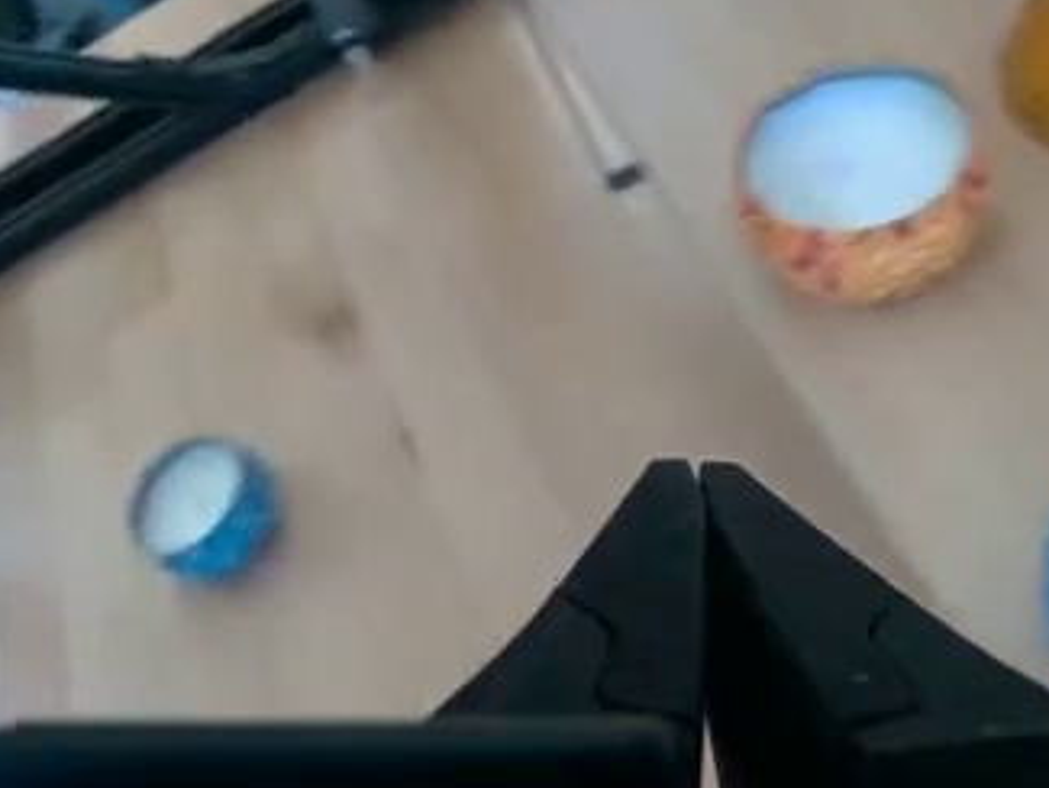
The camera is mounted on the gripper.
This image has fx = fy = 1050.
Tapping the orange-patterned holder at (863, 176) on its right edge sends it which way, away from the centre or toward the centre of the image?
Toward the centre
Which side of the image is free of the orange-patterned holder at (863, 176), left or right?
Left
